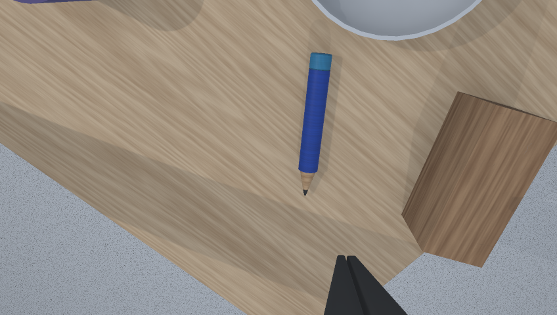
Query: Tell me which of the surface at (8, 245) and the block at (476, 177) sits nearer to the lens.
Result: the block at (476, 177)
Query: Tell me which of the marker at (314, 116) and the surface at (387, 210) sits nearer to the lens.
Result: the marker at (314, 116)
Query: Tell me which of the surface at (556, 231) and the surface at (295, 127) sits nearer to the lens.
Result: the surface at (295, 127)
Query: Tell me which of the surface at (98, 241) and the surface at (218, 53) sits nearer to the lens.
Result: the surface at (218, 53)
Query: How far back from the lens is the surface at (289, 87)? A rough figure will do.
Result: 32 centimetres
